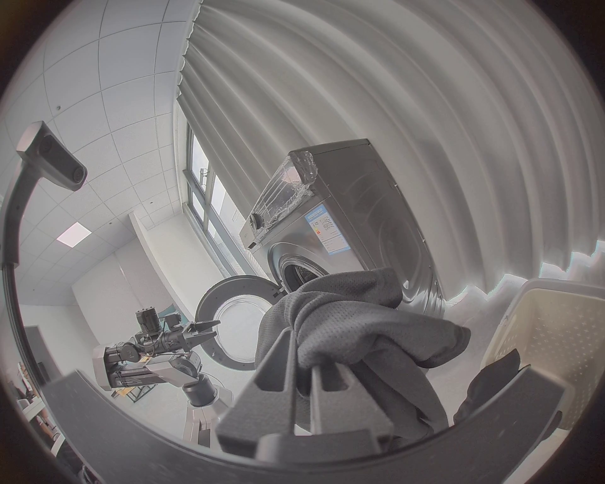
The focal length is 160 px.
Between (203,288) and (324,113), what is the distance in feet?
13.809

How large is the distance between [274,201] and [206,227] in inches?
152.56

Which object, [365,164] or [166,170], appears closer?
[365,164]

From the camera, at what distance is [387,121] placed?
1.599ft

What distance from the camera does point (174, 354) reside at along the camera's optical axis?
0.296 meters

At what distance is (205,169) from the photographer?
208.6 cm

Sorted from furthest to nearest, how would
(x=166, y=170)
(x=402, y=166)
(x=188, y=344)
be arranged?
(x=166, y=170) > (x=402, y=166) > (x=188, y=344)

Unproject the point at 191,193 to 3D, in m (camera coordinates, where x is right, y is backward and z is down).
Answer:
(-2.562, -3.232, -1.119)

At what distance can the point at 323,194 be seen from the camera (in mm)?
322

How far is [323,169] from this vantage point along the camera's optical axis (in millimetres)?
340

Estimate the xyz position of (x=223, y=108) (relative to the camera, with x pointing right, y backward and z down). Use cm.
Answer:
(-58.2, -91.8, -98.0)

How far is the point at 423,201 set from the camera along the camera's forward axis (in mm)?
532

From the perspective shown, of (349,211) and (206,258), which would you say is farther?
(206,258)

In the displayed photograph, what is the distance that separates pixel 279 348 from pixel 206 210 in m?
3.294

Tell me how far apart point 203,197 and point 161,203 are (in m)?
1.269

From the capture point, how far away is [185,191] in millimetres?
3212

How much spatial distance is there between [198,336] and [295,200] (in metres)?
0.384

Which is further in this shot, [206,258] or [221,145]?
[206,258]

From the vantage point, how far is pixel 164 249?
325.3cm

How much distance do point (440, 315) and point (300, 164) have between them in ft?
2.637

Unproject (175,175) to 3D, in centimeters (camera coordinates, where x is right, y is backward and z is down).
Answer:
(-249.5, -255.9, -131.1)

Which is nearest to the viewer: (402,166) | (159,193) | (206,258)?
(402,166)

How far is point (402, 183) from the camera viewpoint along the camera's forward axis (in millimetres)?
534
